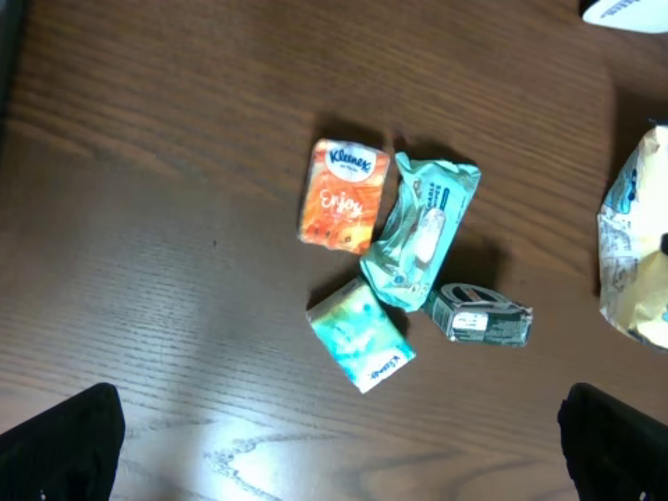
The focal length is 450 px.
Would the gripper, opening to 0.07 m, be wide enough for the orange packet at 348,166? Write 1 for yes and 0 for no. 1
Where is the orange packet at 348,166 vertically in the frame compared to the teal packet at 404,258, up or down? up
